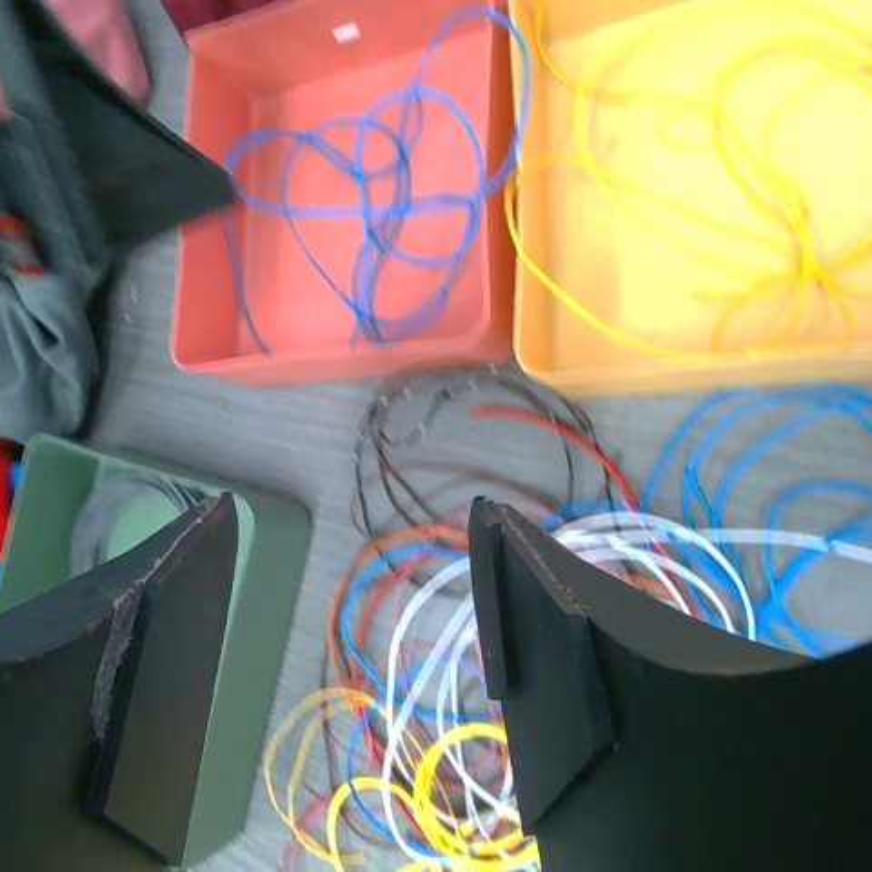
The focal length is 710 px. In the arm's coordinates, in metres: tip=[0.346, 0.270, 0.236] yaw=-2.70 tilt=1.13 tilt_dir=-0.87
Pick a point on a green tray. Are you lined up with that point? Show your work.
Green tray: pixel (62, 471)
Going straight down, the gripper lands at: (577, 552)
Gap right in the picture: about -0.317 m
Gap up in the picture: about 0.054 m
Picture right, in the arm's axes = (cos(yaw), sin(yaw)) = (cos(-2.70), sin(-2.70)) = (-0.904, -0.427)
Picture up, in the arm's axes = (-sin(yaw), cos(yaw)) = (0.427, -0.904)
Move = gap right * picture right + gap up * picture up = -0.317 * (-0.904, -0.427) + 0.054 * (0.427, -0.904) = (0.310, 0.087) m
Target = tip + move = (0.346, 0.270) + (0.310, 0.087) = (0.656, 0.357) m
Length of the move = sqrt(0.310^2 + 0.087^2) = 0.322 m
Lined up (within 0.02 m)? 0.322 >= 0.02, so no
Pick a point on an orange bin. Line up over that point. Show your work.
Orange bin: pixel (293, 64)
Going straight down, the gripper lands at: (577, 552)
Gap right in the picture: about -0.143 m
Gap up in the picture: about 0.289 m
Picture right, in the arm's axes = (cos(yaw), sin(yaw)) = (cos(-2.70), sin(-2.70)) = (-0.904, -0.427)
Picture up, in the arm's axes = (-sin(yaw), cos(yaw)) = (0.427, -0.904)
Move = gap right * picture right + gap up * picture up = -0.143 * (-0.904, -0.427) + 0.289 * (0.427, -0.904) = (0.253, -0.200) m
Target = tip + move = (0.346, 0.270) + (0.253, -0.200) = (0.599, 0.070) m
Length of the move = sqrt(0.253^2 + (-0.200)^2) = 0.323 m
Lined up before moving (within 0.02 m)? 0.323 >= 0.02, so no
